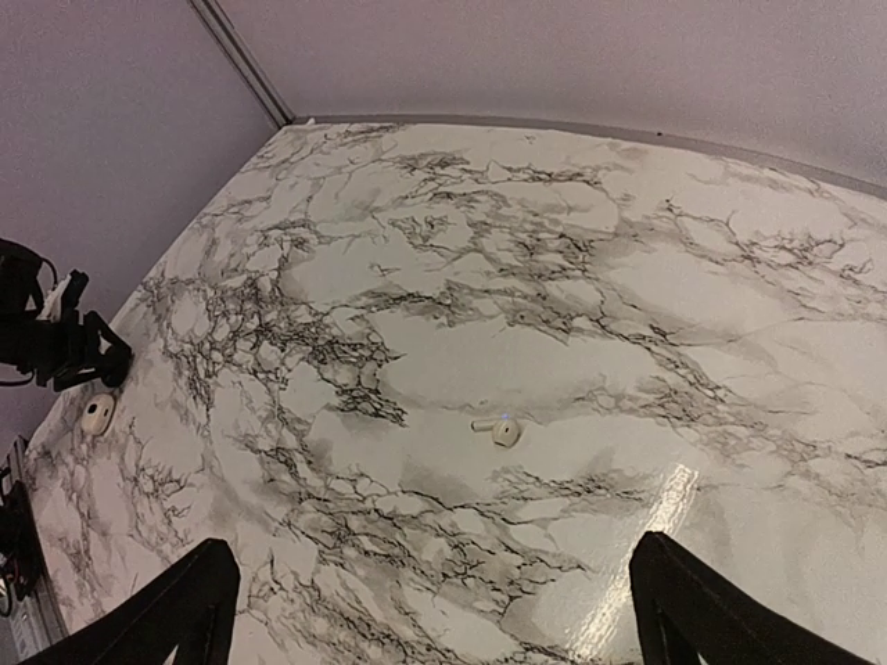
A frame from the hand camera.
**How far must the fingertips go to be at the small white earbud at <496, 431>?**
7.6 inches

